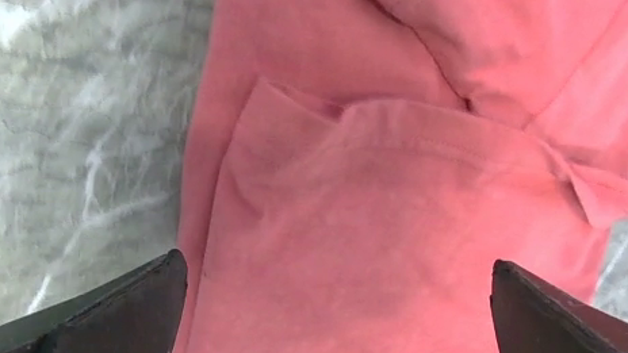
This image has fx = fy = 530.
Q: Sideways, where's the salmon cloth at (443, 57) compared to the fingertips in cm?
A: Right 3.7 centimeters
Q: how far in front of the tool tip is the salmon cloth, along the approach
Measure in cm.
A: Approx. 9.3 centimeters
